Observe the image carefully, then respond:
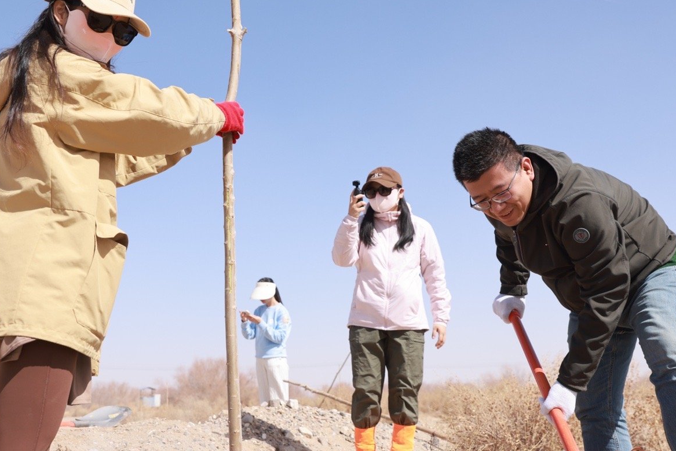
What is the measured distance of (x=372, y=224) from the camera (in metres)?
5.19

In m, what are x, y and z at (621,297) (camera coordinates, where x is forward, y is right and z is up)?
(2.97, 1.18, -0.30)

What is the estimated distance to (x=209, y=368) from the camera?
62.7 ft

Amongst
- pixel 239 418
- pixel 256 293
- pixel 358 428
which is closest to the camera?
pixel 239 418

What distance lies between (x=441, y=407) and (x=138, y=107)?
379 inches

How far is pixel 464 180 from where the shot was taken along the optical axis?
9.96 ft

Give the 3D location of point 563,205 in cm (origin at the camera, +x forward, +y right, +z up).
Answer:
(295, 94, 8)

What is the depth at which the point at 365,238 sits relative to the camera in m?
5.11

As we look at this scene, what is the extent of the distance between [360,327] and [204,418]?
7456 millimetres

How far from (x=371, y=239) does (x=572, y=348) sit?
7.35 feet

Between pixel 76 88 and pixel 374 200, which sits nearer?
pixel 76 88

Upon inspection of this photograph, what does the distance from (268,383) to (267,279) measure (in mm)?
1362

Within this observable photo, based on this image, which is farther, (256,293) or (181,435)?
(256,293)

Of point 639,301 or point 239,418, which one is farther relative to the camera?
point 639,301

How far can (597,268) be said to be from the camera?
9.67 ft

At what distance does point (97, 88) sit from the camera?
2147mm

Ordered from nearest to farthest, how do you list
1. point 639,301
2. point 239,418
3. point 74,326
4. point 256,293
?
point 74,326 < point 239,418 < point 639,301 < point 256,293

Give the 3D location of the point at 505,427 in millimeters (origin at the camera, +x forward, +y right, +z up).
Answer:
(5920, 1399, -1696)

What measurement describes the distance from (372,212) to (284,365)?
14.2ft

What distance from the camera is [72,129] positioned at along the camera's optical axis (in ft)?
6.95

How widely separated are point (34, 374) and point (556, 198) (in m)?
2.13

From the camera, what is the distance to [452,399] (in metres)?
8.21

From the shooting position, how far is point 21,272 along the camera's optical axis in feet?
6.49
